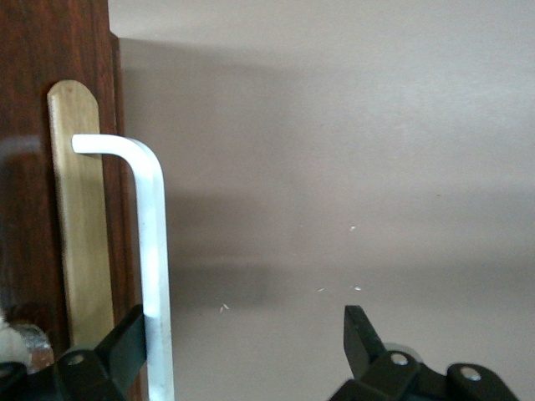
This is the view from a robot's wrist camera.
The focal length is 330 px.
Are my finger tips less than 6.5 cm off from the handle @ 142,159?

No

